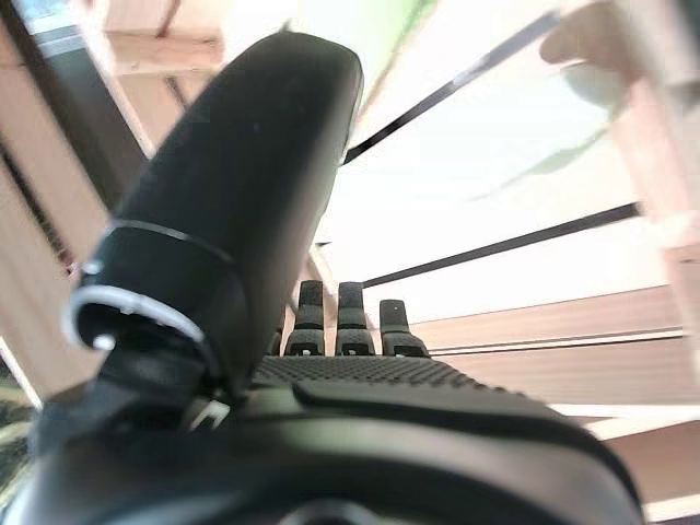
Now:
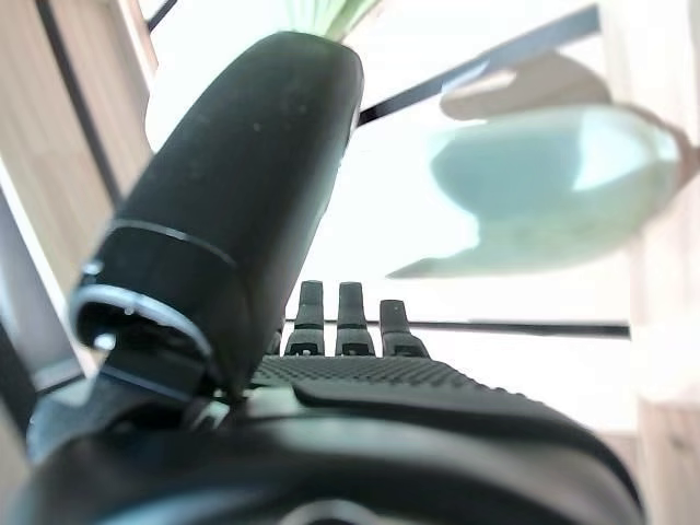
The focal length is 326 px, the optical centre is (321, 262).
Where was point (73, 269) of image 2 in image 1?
hidden
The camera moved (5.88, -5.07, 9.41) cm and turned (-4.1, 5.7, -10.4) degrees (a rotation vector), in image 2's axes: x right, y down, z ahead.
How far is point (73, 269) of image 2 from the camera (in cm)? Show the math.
In image 1: hidden, so can't triangulate
Depth ≈ 25.6 cm
